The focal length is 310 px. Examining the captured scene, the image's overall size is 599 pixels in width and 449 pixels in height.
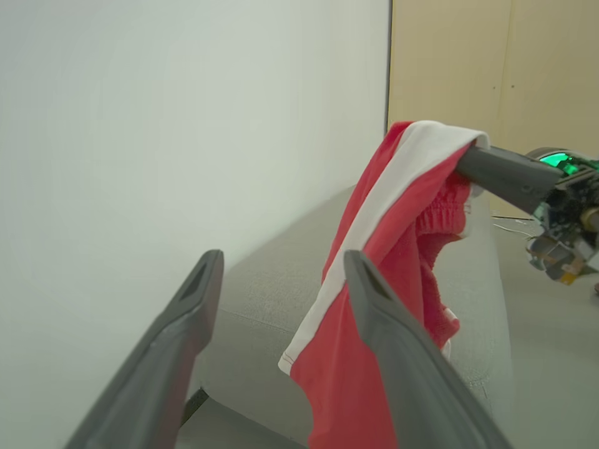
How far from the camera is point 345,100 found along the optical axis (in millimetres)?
1177

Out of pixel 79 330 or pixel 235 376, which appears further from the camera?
pixel 235 376

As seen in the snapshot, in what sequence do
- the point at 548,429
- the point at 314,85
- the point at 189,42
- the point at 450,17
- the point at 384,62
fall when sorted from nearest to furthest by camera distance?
the point at 189,42 → the point at 548,429 → the point at 314,85 → the point at 450,17 → the point at 384,62

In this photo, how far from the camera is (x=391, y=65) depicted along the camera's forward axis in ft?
4.619

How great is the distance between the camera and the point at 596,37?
1.160 meters

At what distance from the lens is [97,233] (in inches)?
18.27

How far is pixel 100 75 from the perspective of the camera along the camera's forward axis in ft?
1.399

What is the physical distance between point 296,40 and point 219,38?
313mm

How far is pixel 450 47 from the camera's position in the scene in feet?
4.298

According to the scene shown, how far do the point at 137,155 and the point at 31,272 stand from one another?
0.227 metres

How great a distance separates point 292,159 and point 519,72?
112.6 cm

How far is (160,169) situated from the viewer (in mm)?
539

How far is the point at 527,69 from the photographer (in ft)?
4.183

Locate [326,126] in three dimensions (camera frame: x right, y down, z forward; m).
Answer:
(0.093, -0.341, 1.070)

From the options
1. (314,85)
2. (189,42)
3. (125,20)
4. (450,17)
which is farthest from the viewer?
(450,17)

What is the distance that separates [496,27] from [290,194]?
1.156 metres

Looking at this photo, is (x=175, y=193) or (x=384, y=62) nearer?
(x=175, y=193)

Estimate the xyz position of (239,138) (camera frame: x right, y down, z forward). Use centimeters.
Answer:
(-13.8, -19.7, 69.8)

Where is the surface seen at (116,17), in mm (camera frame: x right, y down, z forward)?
(-270, -307, 427)

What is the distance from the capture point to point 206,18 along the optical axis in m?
0.561

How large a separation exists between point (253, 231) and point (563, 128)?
1.442 m

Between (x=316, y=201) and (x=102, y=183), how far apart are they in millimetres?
731

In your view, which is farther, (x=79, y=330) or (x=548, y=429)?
(x=548, y=429)
